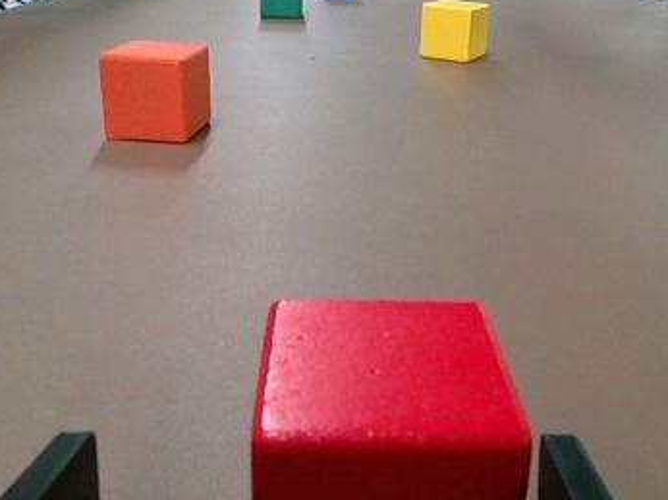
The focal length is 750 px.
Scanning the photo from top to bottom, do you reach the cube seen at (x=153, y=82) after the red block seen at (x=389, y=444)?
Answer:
no
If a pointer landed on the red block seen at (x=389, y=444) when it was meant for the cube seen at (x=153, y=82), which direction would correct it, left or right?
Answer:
left
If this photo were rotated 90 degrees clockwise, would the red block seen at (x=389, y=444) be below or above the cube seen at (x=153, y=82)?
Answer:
below
